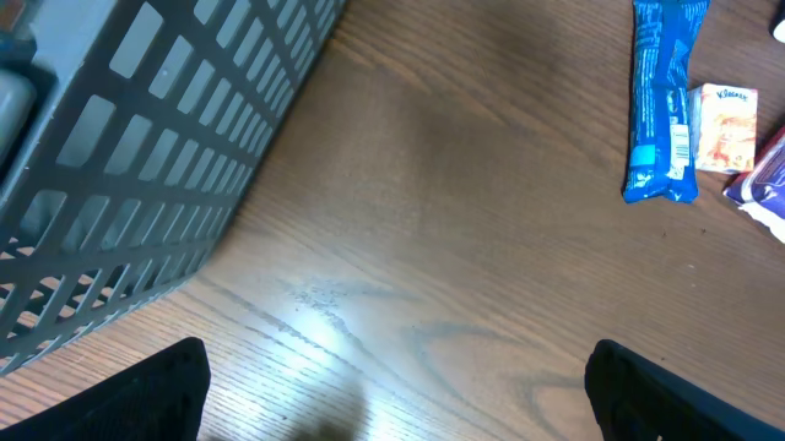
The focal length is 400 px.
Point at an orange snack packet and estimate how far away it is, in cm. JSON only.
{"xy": [724, 104], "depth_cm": 35.1}
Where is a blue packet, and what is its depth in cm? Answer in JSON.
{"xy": [669, 18], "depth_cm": 35.8}
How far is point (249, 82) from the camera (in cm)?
24.2
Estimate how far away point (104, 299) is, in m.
0.210
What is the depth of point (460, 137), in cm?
37.2
